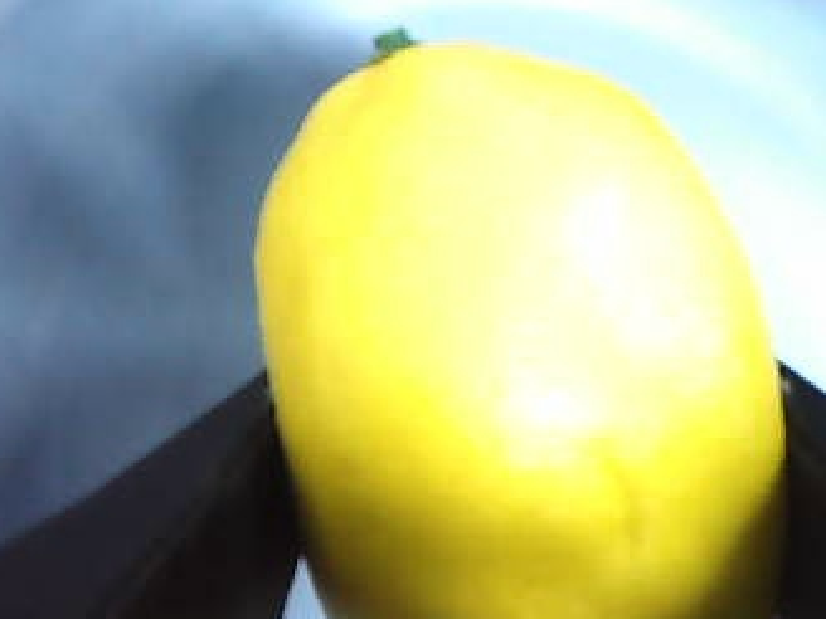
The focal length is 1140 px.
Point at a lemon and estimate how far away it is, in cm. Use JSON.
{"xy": [522, 371], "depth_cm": 9.4}
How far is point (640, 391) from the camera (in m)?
0.10
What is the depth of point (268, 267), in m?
0.11
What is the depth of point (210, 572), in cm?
9.7
